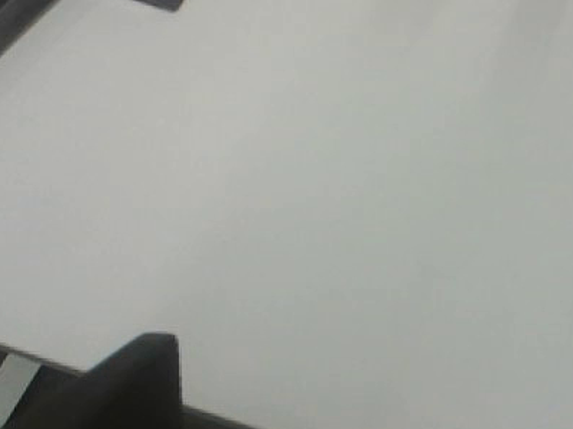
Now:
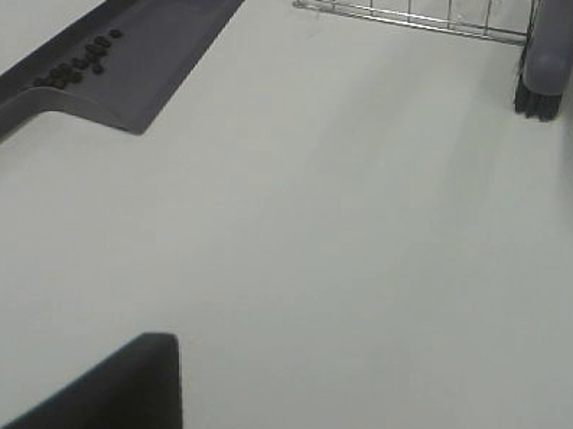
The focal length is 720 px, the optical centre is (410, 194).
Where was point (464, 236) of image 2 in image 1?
[518, 121]
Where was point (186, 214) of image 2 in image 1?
[225, 100]
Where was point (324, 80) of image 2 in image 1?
out of view
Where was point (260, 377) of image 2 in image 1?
[305, 273]
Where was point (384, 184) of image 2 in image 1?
[433, 63]
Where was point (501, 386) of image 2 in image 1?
[554, 284]
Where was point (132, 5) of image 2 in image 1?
out of view
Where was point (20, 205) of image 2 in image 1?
[58, 92]
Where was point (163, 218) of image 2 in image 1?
[202, 104]
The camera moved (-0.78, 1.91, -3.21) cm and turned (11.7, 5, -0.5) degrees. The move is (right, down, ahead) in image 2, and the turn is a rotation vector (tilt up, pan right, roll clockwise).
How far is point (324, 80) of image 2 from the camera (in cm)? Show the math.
In image 1: out of view, so can't triangulate
Estimated depth ~ 59.4 cm
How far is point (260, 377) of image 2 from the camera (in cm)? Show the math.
In image 1: (305, 273)
Lens distortion: small
Corrected for the turn = (305, 273) rotated by (-11.7, -5, 0.5) degrees = (232, 429)
Disparity in y = 429 - 377 = 52 px
Pixels from centre = 429 - 194 = 235 px
Depth = (focal length * move down - pixels from centre * move ahead) / disparity = (720 * 1.91 - 235 * (-3.21)) / 52 = (1375.2 - (-754.35)) / 52 = 2129.55 / 52 = 41.0 cm
